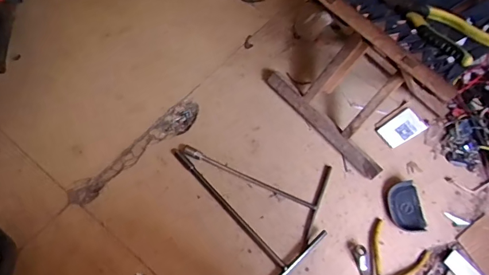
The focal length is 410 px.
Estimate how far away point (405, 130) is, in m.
0.84
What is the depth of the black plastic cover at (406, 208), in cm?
77.5
